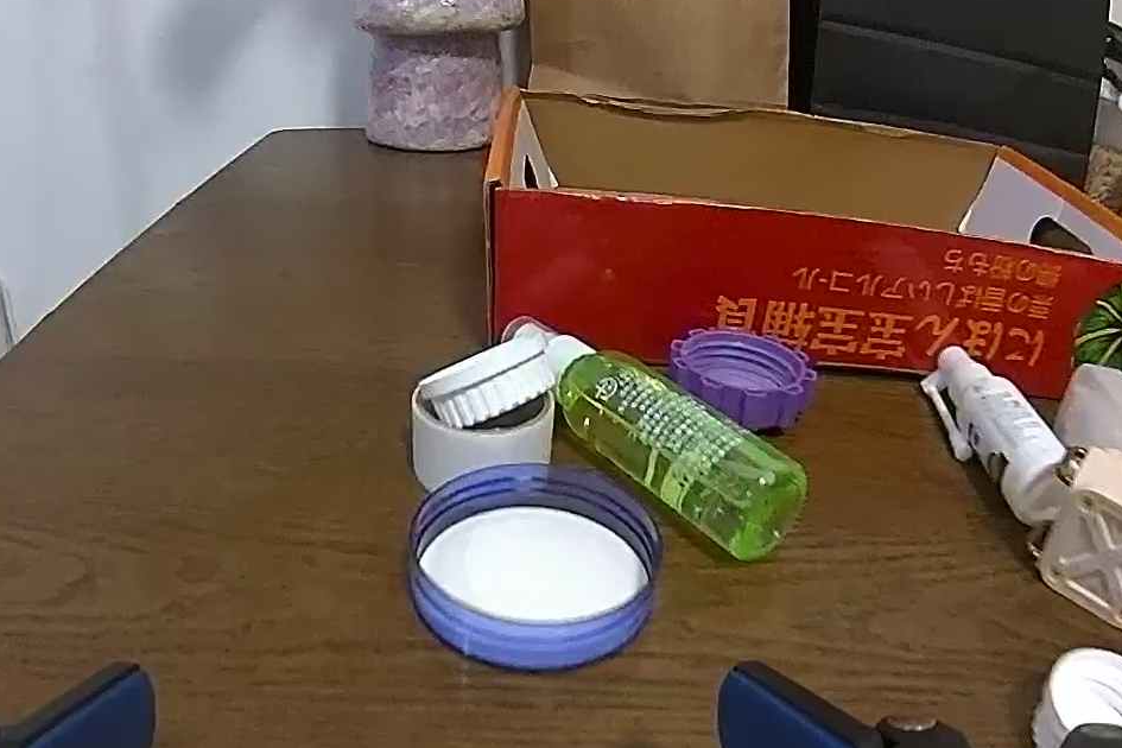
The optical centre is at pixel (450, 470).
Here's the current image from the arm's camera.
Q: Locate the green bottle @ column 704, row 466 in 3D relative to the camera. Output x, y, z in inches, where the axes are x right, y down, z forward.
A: [2.9, 0.2, 9.5]
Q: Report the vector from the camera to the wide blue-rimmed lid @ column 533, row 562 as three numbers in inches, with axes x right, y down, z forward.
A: [1.0, 1.1, 9.1]
